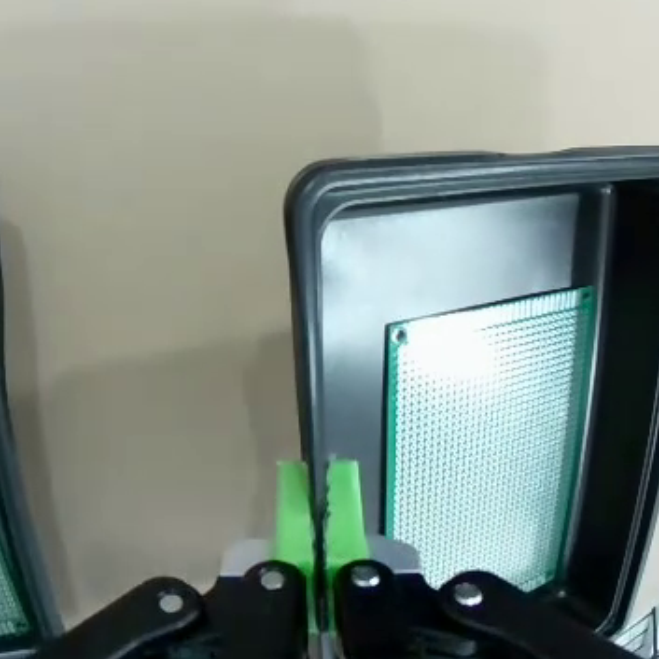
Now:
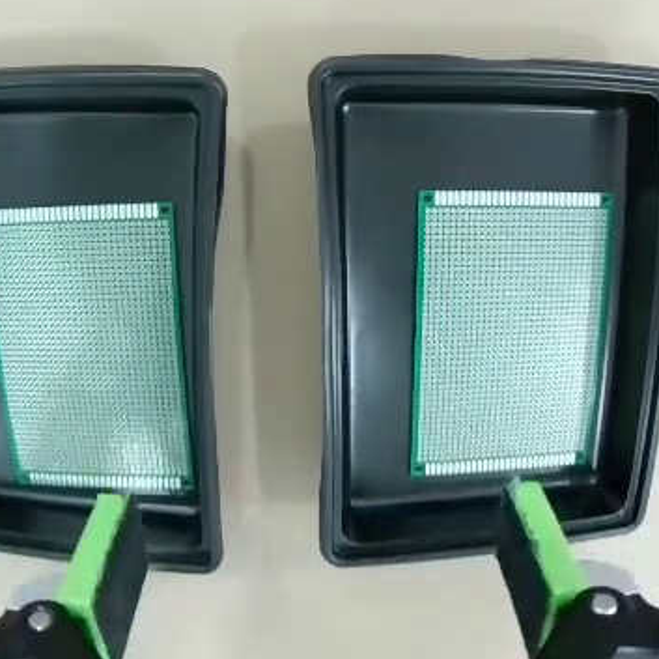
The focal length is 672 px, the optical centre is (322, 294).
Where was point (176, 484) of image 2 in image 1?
[10, 628]
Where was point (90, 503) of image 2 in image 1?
out of view
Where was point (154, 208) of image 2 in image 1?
out of view
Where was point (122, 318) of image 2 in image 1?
out of view
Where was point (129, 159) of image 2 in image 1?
out of view
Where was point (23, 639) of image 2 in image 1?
on the gripper
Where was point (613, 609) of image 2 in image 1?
on the gripper
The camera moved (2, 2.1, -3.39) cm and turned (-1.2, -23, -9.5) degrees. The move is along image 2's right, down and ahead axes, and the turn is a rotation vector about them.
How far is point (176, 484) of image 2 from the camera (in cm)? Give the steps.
In image 1: (10, 628)
Lens distortion: too large to triangulate
Estimated depth ≈ 27.1 cm
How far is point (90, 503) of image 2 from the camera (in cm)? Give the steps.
In image 1: out of view, so can't triangulate
Estimated depth ≈ 27.1 cm
